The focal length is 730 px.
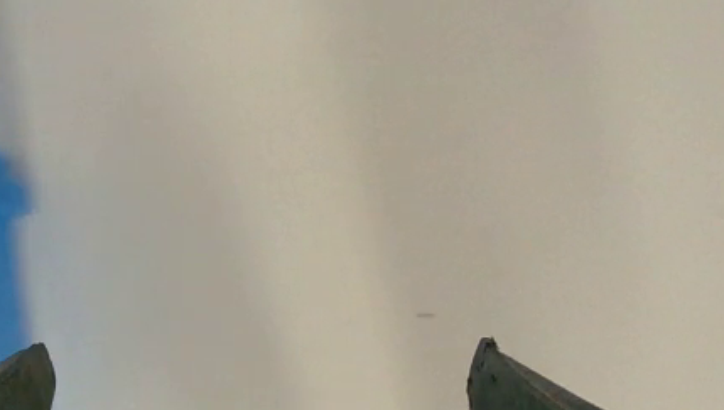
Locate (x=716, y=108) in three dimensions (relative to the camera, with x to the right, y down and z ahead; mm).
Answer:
(171, -46, 386)

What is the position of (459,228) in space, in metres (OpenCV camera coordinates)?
(0.046, 0.012, 0.367)

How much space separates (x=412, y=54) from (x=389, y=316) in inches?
5.06

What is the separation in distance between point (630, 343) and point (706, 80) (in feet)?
0.441

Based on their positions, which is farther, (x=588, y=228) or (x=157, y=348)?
(x=588, y=228)

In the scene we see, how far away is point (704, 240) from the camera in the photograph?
14.96 inches

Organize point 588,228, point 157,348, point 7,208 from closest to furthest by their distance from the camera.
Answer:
1. point 7,208
2. point 157,348
3. point 588,228

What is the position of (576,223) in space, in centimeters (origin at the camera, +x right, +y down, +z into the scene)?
(10.3, 1.0, 37.3)

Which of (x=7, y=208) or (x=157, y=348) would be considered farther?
(x=157, y=348)

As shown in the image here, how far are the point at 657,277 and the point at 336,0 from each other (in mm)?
208

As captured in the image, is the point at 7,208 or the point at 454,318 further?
the point at 454,318

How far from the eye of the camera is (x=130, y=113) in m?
0.353

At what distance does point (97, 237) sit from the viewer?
346 millimetres

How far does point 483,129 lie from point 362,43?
7.3 centimetres

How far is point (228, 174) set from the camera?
356mm

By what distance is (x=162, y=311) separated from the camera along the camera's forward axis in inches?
13.63

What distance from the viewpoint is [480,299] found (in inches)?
14.35

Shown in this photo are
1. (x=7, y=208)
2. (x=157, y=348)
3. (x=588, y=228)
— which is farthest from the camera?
(x=588, y=228)

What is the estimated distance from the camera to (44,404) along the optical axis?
13.6 centimetres

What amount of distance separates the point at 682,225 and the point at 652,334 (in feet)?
0.183

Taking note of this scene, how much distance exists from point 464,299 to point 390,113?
3.86 inches

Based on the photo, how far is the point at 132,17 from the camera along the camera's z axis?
0.358 meters

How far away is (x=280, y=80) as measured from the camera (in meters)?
0.363
